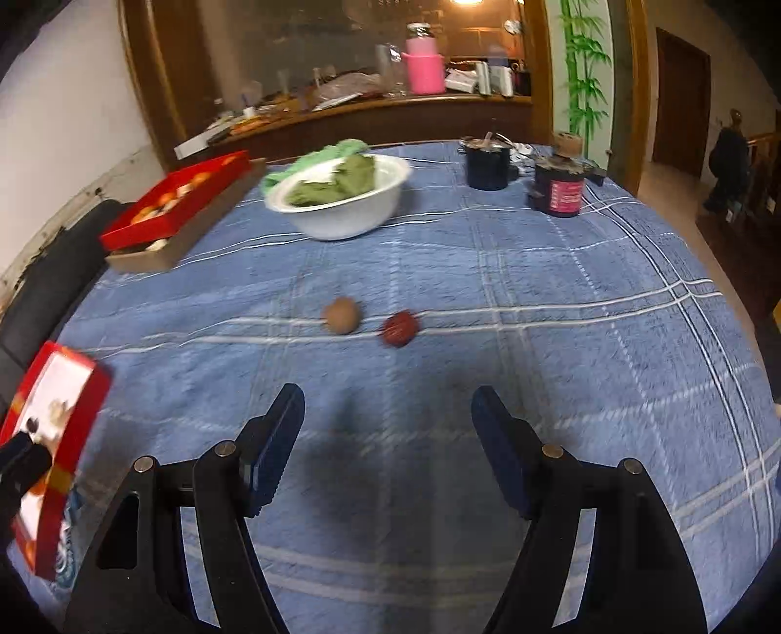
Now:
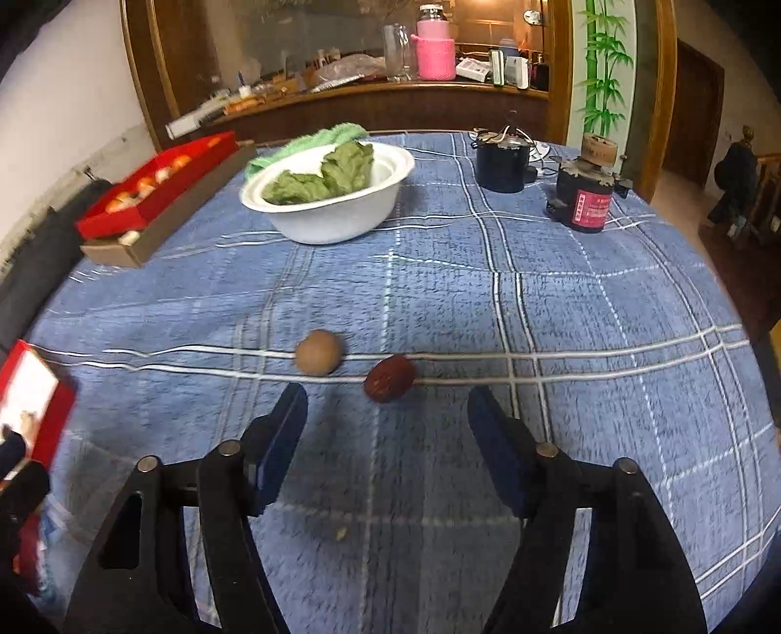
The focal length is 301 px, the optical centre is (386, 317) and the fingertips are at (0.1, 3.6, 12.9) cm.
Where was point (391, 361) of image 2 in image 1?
[402, 315]
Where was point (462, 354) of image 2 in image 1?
[457, 310]
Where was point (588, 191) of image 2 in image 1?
[560, 181]
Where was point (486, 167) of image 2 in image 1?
[472, 169]
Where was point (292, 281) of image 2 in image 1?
[314, 269]
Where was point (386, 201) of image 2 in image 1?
[388, 202]
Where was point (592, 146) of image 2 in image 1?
[559, 141]
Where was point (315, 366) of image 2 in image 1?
[339, 326]
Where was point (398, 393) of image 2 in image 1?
[407, 339]
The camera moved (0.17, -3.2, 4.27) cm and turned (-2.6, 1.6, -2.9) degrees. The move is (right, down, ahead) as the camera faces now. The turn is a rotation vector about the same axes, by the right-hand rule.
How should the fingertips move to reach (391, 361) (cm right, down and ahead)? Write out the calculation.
Match in image 1: (402, 315)
Lens distortion: small
With the camera's turn undone = (402, 315) rotated by (2.6, -1.6, 2.9) degrees = (394, 302)
Parallax in y = 302 - 361 = -59 px
Pixels from centre = 302 - 317 = -15 px
Depth = (focal length * move down - pixels from centre * move ahead) / parallax = (301 * (-3.2) - (-15) * 4.27) / (-59) = (-963.2 - (-64.05)) / (-59) = -899.15 / (-59) = 15.2 cm
Right of the camera = (x - centre x) * depth / focal length = (391 - 386) * 15.2 / 301 = 0.3 cm
Down from the camera = (y - centre y) * depth / focal length = (361 - 317) * 15.2 / 301 = 2.2 cm
From the fingertips = (right, down, depth) - fingertips = (0.3, 2.2, 15.2) - (0.1, 3.6, 12.9) = (0.2, -1.4, 2.3) cm
Would closing now pinch that exact spot? no
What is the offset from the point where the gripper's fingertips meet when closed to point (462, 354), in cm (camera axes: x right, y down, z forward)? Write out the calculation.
Match in image 1: (457, 310)
Lens distortion: small
With the camera's turn undone = (457, 310) rotated by (2.6, -1.6, 2.9) degrees = (449, 300)
Parallax in y = 300 - 354 = -54 px
Pixels from centre = 300 - 317 = -17 px
Depth = (focal length * move down - pixels from centre * move ahead) / parallax = (301 * (-3.2) - (-17) * 4.27) / (-54) = (-963.2 - (-72.59)) / (-54) = -890.61 / (-54) = 16.5 cm
Right of the camera ~ 4.3 cm
Down from the camera ~ 2.1 cm
From the fingertips = (right, down, depth) - fingertips = (4.3, 2.1, 16.5) - (0.1, 3.6, 12.9) = (4.2, -1.5, 3.6) cm
Would closing now pinch that exact spot? no
